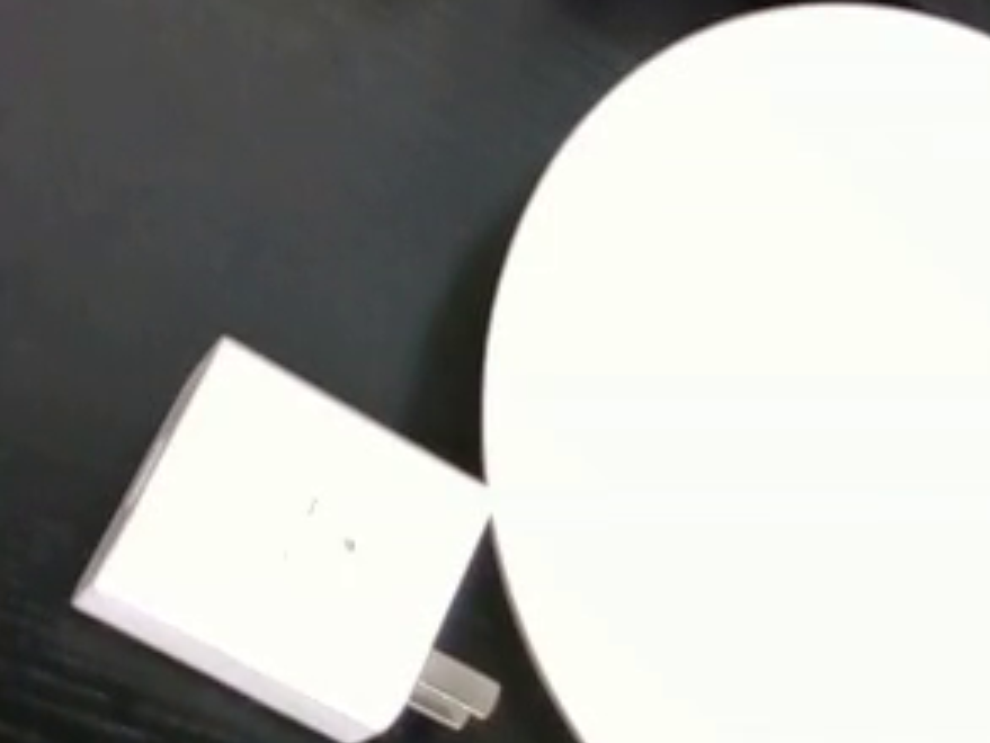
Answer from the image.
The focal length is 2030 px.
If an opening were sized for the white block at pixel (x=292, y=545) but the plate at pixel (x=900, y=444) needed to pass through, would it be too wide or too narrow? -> Too narrow.
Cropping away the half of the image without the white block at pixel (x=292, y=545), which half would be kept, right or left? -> Left.
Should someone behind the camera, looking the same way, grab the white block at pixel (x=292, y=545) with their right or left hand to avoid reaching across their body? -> Left.
